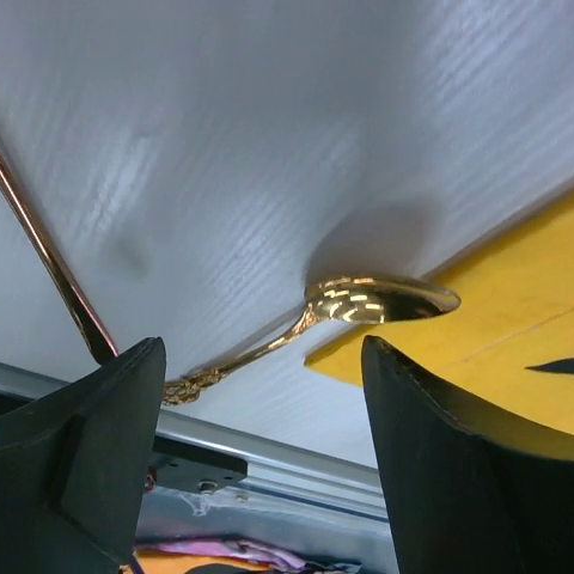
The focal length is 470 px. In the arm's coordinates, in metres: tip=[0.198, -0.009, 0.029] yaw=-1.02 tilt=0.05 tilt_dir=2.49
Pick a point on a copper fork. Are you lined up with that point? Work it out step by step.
Copper fork: at (1, 179)
Going straight down, the gripper lands at: (264, 297)
Offset right in the image: about -0.071 m
Offset up in the image: about 0.051 m
Image right, in the arm's axes = (cos(yaw), sin(yaw)) = (cos(-1.02), sin(-1.02)) = (0.523, -0.852)
Image up, in the arm's axes = (-sin(yaw), cos(yaw)) = (0.852, 0.523)
Move = offset right * image right + offset up * image up = -0.071 * (0.523, -0.852) + 0.051 * (0.852, 0.523) = (0.006, 0.087) m
New position = tip + move = (0.198, -0.009) + (0.006, 0.087) = (0.204, 0.078) m
Distance to move = sqrt(0.006^2 + 0.087^2) = 0.087 m
Lined up (within 0.02 m)? 0.087 >= 0.02, so no
